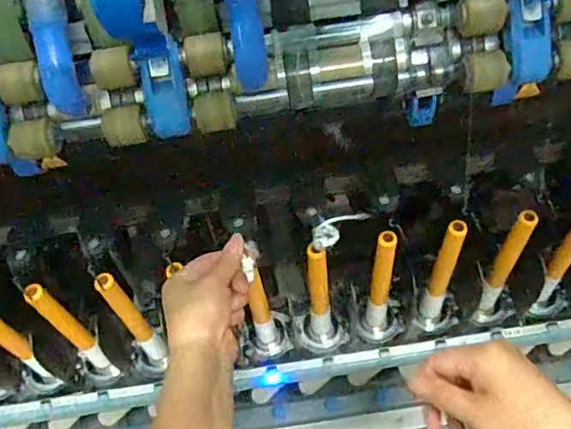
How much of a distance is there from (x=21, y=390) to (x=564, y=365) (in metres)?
0.71

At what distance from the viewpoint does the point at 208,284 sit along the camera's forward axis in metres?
0.46

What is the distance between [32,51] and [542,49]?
37.8cm

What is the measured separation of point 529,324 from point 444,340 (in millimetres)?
109

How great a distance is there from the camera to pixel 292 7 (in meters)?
0.42

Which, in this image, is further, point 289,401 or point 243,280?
point 289,401

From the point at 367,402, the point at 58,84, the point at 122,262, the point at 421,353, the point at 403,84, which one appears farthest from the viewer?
the point at 367,402

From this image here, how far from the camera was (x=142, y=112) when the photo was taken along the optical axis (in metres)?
0.41

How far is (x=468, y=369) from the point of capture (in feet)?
1.28

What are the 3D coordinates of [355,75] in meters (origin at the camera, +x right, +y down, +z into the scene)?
(0.056, -0.111, 0.437)

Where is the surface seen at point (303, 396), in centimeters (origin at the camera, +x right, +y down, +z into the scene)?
(2.6, 25.2, 75.3)

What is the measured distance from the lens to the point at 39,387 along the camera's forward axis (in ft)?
2.23

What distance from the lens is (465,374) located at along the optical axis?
0.39 m

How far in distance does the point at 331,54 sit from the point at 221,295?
8.54 inches

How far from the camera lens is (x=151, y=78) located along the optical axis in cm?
40.3

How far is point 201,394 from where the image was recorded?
0.40 meters

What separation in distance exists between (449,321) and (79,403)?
46.9 cm

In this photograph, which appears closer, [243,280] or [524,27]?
[524,27]

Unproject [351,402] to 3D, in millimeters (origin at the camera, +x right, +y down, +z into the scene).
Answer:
(89, 256, 741)

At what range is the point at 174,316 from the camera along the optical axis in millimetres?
443

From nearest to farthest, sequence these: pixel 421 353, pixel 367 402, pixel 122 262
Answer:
pixel 122 262 < pixel 421 353 < pixel 367 402

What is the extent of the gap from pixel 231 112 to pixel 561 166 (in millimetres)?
349
